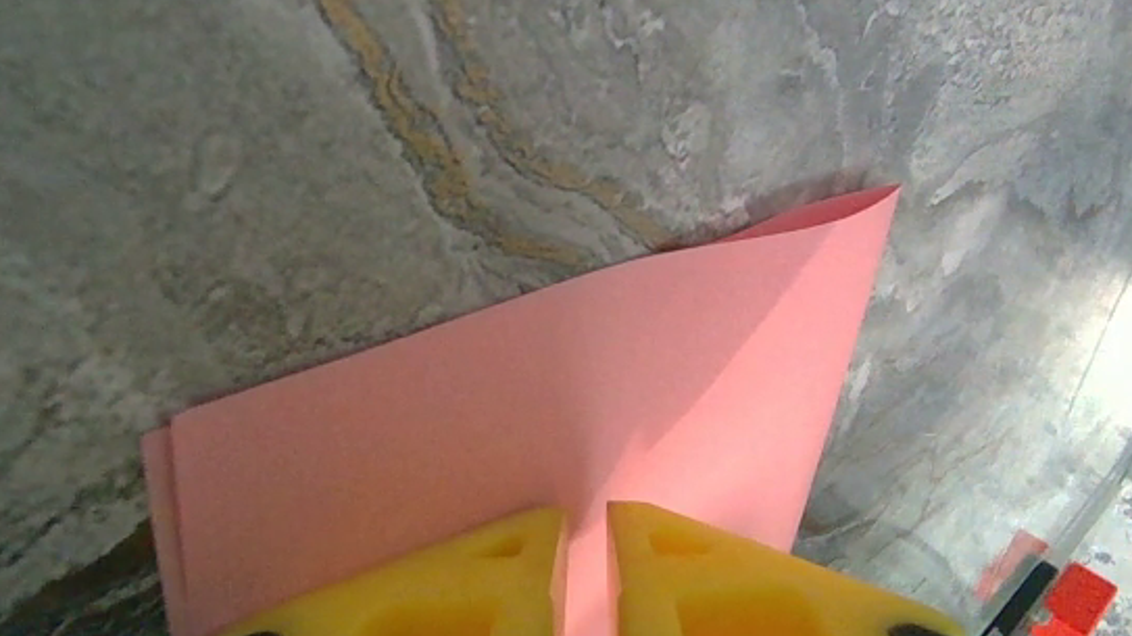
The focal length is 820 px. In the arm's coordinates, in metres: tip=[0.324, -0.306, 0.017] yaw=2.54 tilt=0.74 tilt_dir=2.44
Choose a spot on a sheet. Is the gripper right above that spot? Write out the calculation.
Sheet: at (518, 405)
Spot straight below the gripper: (563, 533)
Offset right in the image ≈ -0.006 m
Offset up in the image ≈ 0.024 m
Image right, in the arm's axes = (cos(yaw), sin(yaw)) = (cos(2.54), sin(2.54)) = (-0.824, 0.566)
Image up, in the arm's axes = (-sin(yaw), cos(yaw)) = (-0.566, -0.824)
Move = offset right * image right + offset up * image up = -0.006 * (-0.824, 0.566) + 0.024 * (-0.566, -0.824) = (-0.009, -0.023) m
Target = tip + move = (0.324, -0.306) + (-0.009, -0.023) = (0.315, -0.329) m
Length of the move = sqrt((-0.009)^2 + (-0.023)^2) = 0.025 m
Lined up (within 0.02 m)? 0.025 >= 0.02, so no
